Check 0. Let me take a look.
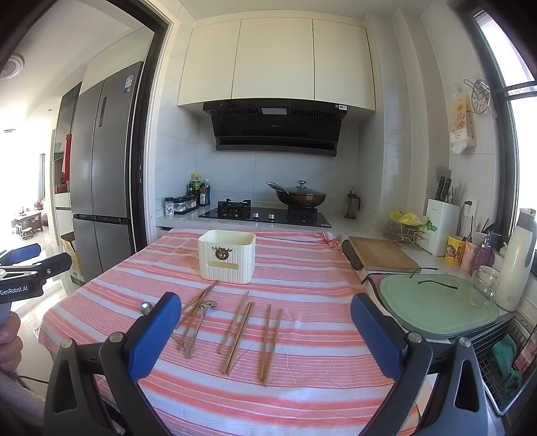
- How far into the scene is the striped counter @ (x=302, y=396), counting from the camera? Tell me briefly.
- Depth: 244 mm.
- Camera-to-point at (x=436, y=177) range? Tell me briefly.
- Approximately 743 mm.
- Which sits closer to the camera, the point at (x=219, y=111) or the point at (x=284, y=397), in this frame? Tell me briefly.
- The point at (x=284, y=397), by the look of it.
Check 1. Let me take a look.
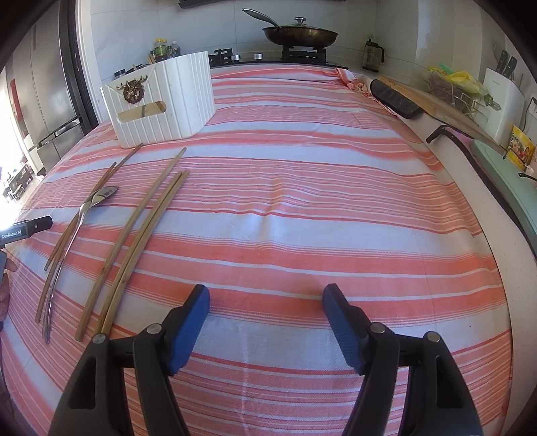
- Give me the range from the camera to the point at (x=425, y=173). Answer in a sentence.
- It's 184 mm away.
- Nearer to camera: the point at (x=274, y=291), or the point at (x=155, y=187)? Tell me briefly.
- Going with the point at (x=274, y=291).
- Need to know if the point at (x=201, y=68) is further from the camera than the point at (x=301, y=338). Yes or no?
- yes
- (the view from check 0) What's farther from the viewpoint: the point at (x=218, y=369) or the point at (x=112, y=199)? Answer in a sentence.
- It's the point at (x=112, y=199).
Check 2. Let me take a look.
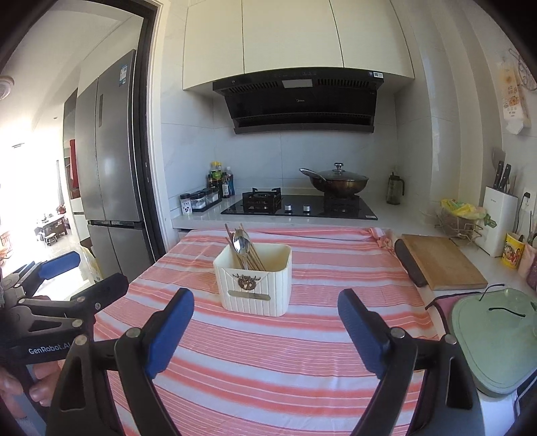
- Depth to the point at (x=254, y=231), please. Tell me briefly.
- 847 mm, roughly.
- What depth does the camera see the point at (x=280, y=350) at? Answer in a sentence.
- It's about 347 mm away.
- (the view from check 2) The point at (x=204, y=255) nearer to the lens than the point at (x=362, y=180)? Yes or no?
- yes
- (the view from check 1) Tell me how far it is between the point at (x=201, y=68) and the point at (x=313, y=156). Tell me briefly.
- Somewhere around 218 mm.
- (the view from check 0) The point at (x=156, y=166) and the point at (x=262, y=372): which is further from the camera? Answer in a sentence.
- The point at (x=156, y=166) sits farther back.
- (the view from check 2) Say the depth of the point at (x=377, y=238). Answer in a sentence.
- The depth is 715 mm.
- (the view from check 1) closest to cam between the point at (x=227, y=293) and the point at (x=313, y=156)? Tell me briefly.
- the point at (x=227, y=293)
